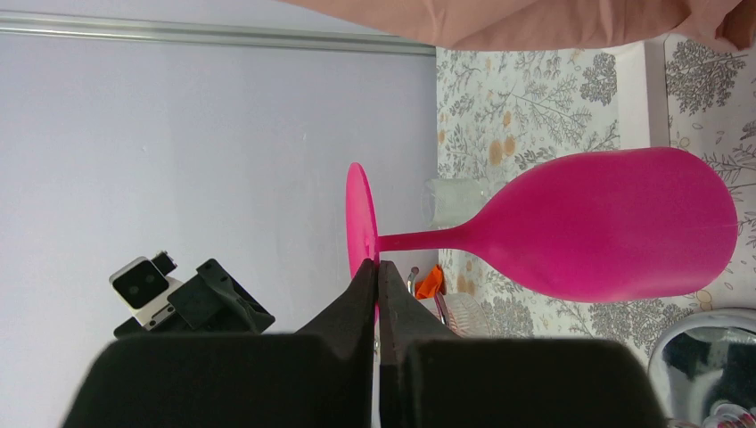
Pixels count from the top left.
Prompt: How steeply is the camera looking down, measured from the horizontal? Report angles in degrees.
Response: 12

